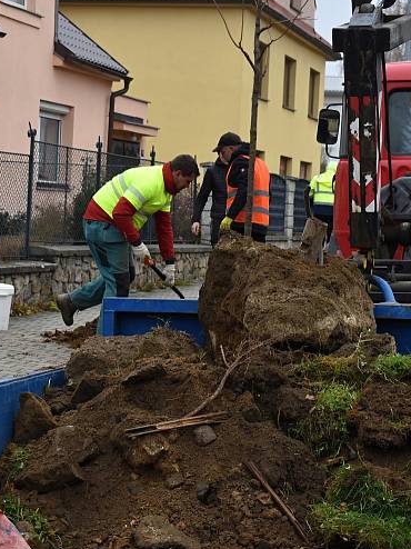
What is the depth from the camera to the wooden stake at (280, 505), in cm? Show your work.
Edges: (247, 461), (307, 540)
Real size across the view ≈ 31.0 cm
Size in the image = √((307 - 247)² + (540 - 461)²) = 99 px
Focal length ≈ 1140 px
Depth = focal length × real size / size in the image = 1140 × 31.0 / 99 = 357.0 cm
